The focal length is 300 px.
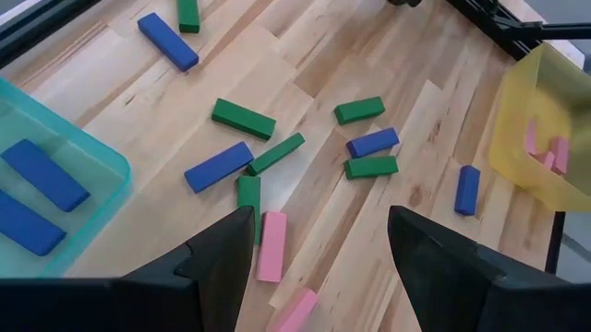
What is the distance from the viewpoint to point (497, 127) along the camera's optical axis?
1.678 feet

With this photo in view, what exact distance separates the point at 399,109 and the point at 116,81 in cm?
38.0

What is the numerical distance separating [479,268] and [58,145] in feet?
1.20

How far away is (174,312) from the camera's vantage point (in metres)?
0.05

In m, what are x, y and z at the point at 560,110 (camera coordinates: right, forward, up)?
(0.526, 0.591, 0.117)

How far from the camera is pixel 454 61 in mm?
530

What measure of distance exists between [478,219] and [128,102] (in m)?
0.50

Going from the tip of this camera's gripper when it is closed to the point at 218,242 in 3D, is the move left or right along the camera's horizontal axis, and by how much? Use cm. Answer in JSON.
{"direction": "left", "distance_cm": 3.0}

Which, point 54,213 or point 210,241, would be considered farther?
point 54,213

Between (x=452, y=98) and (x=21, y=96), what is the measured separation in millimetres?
564

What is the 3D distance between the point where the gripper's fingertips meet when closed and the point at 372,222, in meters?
0.30

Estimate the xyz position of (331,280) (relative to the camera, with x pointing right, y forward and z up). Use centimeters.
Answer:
(4.1, 35.2, -13.2)

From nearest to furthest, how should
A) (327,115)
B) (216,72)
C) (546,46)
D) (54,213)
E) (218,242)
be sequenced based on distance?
(218,242)
(54,213)
(216,72)
(327,115)
(546,46)

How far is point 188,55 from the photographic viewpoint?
354 millimetres

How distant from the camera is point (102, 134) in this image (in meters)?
0.31

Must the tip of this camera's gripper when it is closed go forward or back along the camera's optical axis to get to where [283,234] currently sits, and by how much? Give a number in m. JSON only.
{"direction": "forward", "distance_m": 0.223}

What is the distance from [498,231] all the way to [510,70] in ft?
1.05

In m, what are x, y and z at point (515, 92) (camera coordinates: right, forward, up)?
(0.378, 0.512, 0.132)

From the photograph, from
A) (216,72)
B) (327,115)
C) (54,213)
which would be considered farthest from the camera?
(327,115)

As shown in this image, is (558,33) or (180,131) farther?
(558,33)

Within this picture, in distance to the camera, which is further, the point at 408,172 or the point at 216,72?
the point at 408,172

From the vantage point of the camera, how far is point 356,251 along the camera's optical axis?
0.37m

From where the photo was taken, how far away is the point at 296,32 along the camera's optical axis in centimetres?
43.4

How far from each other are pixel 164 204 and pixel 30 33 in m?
0.22

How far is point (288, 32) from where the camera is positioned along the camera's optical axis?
42.9 cm

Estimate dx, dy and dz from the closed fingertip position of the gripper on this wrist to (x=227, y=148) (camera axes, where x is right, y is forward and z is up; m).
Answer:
(-0.089, 0.229, 0.041)

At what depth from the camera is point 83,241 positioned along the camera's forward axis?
0.903 ft
